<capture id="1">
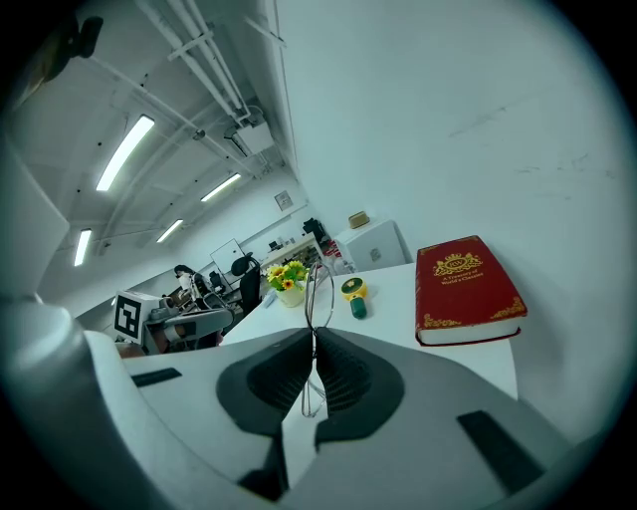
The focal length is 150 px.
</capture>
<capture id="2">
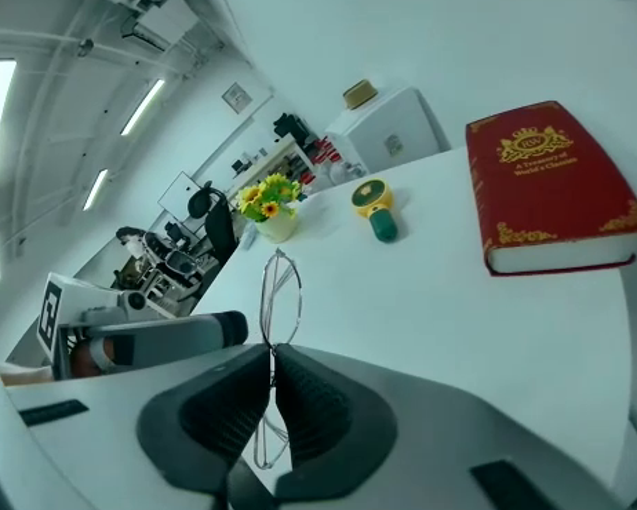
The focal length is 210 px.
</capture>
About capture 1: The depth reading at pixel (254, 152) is 2.8 meters.
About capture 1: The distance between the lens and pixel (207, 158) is 2.8 meters.
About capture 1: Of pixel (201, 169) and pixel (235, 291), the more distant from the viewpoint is pixel (235, 291).
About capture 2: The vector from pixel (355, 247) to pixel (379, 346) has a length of 0.2 meters.
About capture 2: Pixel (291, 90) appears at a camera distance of 2.2 meters.
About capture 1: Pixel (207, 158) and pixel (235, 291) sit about 4.4 meters from each other.
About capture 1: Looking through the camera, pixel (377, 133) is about 0.5 meters away.
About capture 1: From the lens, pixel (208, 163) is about 3.0 meters away.
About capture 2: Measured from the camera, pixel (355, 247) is 0.4 meters away.
